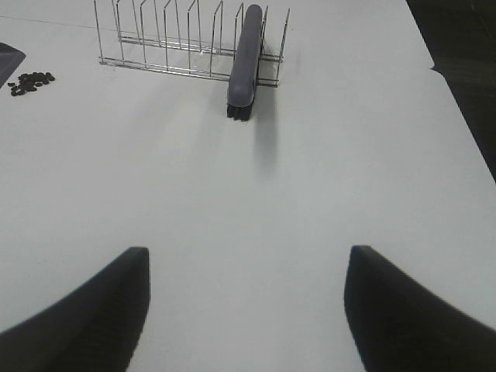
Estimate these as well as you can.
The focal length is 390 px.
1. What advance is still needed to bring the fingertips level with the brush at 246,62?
About 0.385 metres along the axis.
